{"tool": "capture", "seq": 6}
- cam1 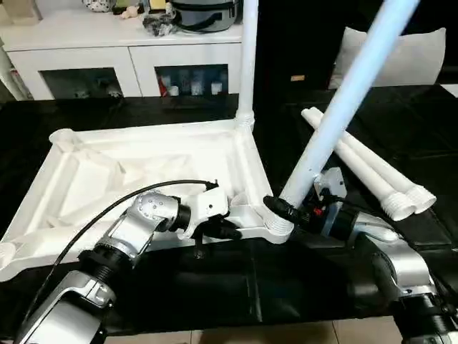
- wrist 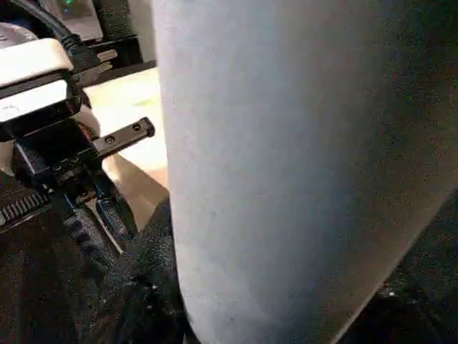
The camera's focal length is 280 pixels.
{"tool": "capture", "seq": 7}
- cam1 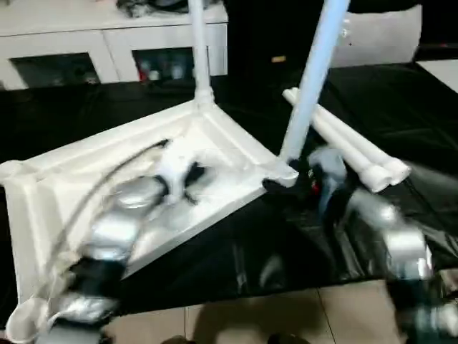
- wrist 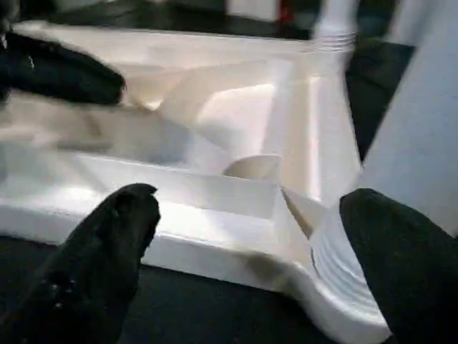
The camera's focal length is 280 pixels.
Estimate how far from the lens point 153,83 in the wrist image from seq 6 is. Somewhere near 552 millimetres.
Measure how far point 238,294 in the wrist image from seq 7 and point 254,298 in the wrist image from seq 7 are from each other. approx 12 millimetres
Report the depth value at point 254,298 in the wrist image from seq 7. Estimated at 206 millimetres.
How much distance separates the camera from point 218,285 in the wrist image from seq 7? Approximately 213 millimetres.
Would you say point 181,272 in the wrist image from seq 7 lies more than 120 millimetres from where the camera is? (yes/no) yes
